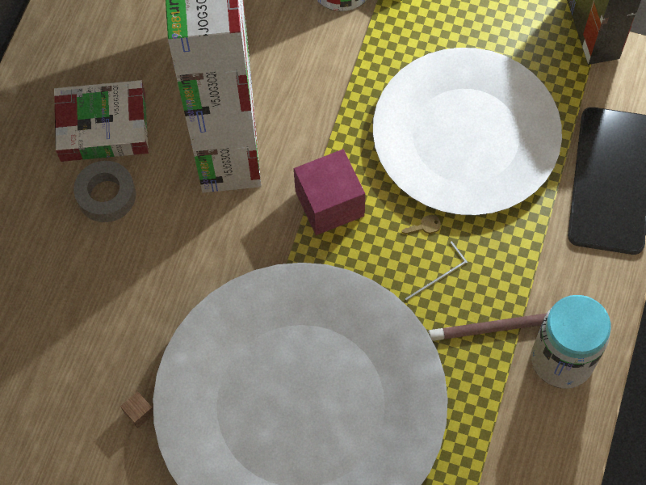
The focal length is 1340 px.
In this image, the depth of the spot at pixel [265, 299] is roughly 1.27 m.
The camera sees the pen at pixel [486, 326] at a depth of 1.26 m.
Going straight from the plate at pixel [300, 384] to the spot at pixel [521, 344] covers 0.21 m.
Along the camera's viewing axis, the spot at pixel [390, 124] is 1.34 m out.
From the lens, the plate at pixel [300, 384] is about 1.25 m away.
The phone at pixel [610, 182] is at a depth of 1.32 m.
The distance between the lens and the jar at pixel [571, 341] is 1.16 m.
